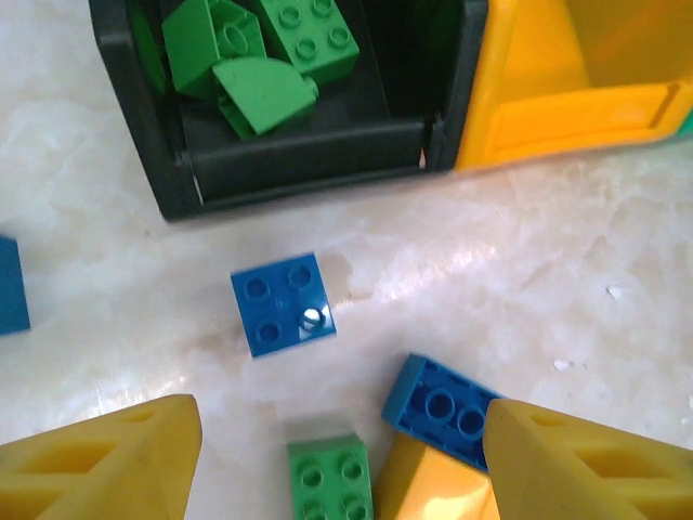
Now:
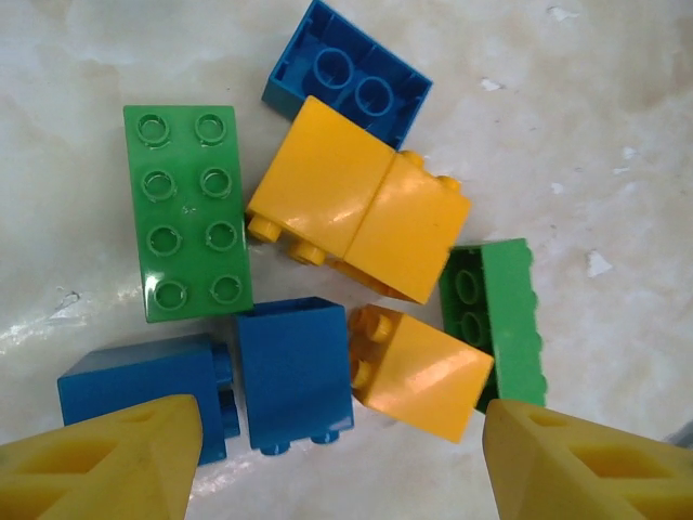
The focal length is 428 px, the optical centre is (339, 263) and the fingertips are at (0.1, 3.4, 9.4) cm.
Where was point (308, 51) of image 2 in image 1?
[419, 395]
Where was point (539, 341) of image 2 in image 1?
out of view
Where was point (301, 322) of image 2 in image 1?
out of view
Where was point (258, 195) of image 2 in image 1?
out of view
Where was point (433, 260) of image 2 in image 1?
out of view
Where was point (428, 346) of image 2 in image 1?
out of view
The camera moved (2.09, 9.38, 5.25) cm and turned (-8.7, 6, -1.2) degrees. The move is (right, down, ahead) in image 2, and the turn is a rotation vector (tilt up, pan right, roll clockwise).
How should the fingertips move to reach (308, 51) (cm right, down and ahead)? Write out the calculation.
Match in image 1: (419, 395)
Lens distortion: small
Corrected for the turn = (419, 395) rotated by (8.7, -6, 1.2) degrees = (369, 326)
Disparity in y = 326 - 51 = 275 px
Pixels from centre = 326 - 263 = 63 px
Depth = (focal length · move down - pixels from centre · move ahead) / disparity = (428 · 9.38 - 63 · 5.25) / 275 = (4014.64 - 330.75) / 275 = 3683.89 / 275 = 13.4 cm
Right of the camera = (x - centre x) · depth / focal length = (308 - 339) · 13.4 / 428 = -1.0 cm
Down from the camera = (y - centre y) · depth / focal length = (51 - 263) · 13.4 / 428 = -6.6 cm
From the fingertips = (right, down, depth) - fingertips = (-1.0, -6.6, 13.4) - (0.1, 3.4, 9.4) = (-1.1, -10.0, 4.0) cm
If I closed now, would that point be between the fingertips? no
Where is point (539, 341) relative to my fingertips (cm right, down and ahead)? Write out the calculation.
Match in image 1: out of view, so can't triangulate
Depth ≈ 15.1 cm
Right of the camera = (x - centre x) · depth / focal length = (539 - 339) · 15.1 / 428 = 7.1 cm
Down from the camera = (y - centre y) · depth / focal length = (341 - 263) · 15.1 / 428 = 2.8 cm
From the fingertips = (right, down, depth) - fingertips = (7.1, 2.8, 15.1) - (0.1, 3.4, 9.4) = (7.0, -0.6, 5.7) cm
If I closed now, would that point be between the fingertips? no
